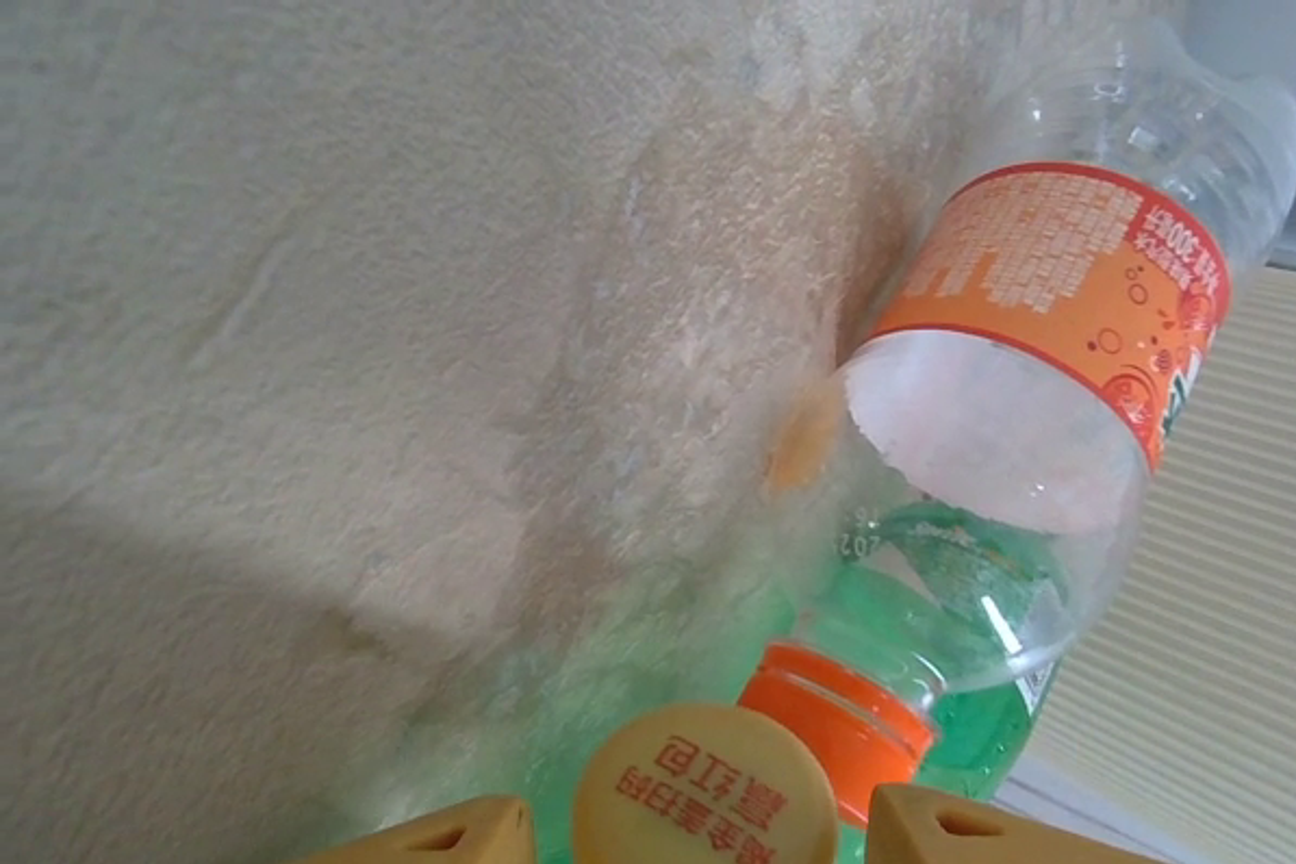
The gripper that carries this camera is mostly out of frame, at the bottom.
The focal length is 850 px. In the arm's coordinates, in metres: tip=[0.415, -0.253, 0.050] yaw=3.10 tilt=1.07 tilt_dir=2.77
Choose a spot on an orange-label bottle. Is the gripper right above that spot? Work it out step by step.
Orange-label bottle: pixel (1064, 261)
Going straight down, the gripper lands at: (693, 824)
Error right in the image ≈ 0.104 m
Error up in the image ≈ 0.025 m
Image right, in the arm's axes = (cos(yaw), sin(yaw)) = (cos(3.10), sin(3.10)) = (-0.999, 0.042)
Image up, in the arm's axes = (-sin(yaw), cos(yaw)) = (-0.042, -0.999)
Move = error right × image right + error up × image up = 0.104 × (-0.999, 0.042) + 0.025 × (-0.042, -0.999) = (-0.105, -0.021) m
New position = tip + move = (0.415, -0.253) + (-0.105, -0.021) = (0.310, -0.274) m
Distance to move = √((-0.105)² + (-0.021)²) = 0.107 m
Lined up (within 0.02 m)? 0.107 ≥ 0.02, so no
